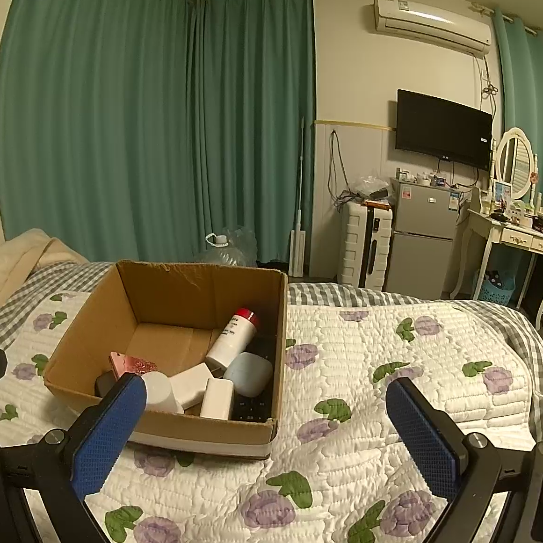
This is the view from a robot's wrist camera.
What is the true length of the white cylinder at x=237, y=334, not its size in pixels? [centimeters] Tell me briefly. It comes to about 8.3 cm.
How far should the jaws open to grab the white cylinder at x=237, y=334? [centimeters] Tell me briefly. I'd estimate 3.4 cm.
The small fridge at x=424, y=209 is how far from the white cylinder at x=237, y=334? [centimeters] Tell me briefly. About 156.0 cm.
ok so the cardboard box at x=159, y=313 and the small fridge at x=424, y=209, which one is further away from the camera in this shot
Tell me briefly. The small fridge is more distant.
